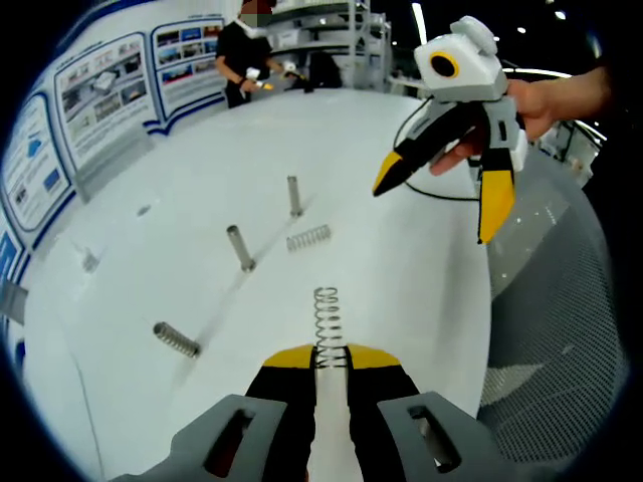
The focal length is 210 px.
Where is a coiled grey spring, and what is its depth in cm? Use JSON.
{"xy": [317, 235], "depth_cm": 25.0}
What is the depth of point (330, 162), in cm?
39.2
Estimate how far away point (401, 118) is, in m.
0.673
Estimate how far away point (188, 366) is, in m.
0.149
